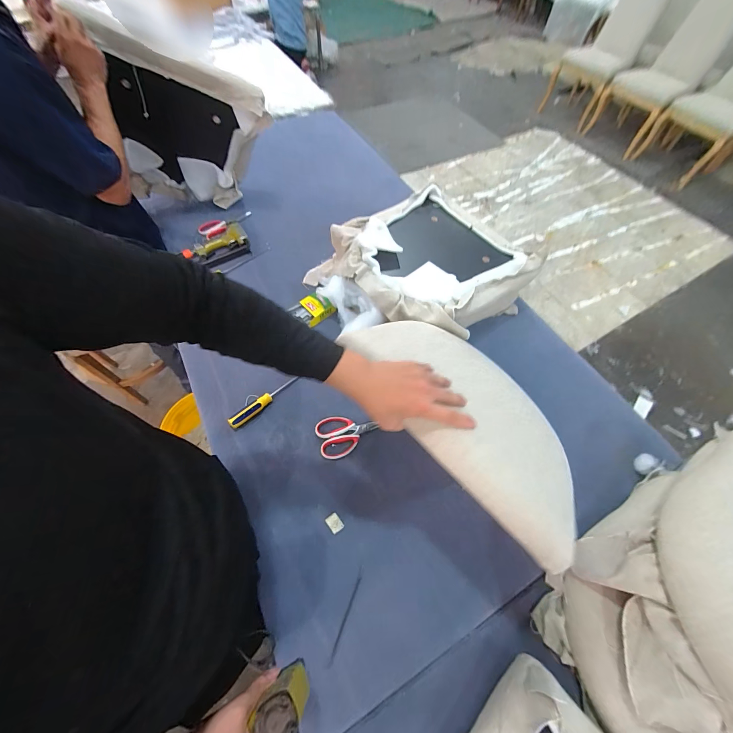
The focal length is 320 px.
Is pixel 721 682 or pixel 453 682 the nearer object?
pixel 721 682

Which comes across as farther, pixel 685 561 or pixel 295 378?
pixel 295 378

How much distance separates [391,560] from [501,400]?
0.392 metres

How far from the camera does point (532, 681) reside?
49.4 centimetres

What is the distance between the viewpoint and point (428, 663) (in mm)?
565

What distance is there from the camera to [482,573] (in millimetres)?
635

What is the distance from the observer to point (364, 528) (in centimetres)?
67.3

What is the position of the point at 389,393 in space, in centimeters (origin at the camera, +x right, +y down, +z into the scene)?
(3.2, 3.7, 43.8)

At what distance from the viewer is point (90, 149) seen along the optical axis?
26.02 inches

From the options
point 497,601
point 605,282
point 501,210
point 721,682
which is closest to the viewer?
point 721,682

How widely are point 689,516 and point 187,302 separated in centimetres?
81.7

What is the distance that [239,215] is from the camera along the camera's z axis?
1189 millimetres

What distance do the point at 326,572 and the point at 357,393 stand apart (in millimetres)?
426

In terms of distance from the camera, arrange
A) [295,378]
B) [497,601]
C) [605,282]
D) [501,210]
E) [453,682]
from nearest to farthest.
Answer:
[453,682] < [497,601] < [295,378] < [605,282] < [501,210]

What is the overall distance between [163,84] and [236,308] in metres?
0.937

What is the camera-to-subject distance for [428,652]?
57.4 centimetres

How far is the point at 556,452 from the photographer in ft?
1.940

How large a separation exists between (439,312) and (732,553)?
0.621 m

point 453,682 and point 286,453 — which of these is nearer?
point 453,682

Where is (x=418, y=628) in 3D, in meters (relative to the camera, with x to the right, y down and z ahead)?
(0.098, 0.488, 0.591)

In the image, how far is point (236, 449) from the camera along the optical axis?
2.425 ft

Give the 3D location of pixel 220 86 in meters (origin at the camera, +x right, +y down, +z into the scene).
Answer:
(-0.400, -0.770, 0.872)

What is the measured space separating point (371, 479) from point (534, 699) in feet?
1.376
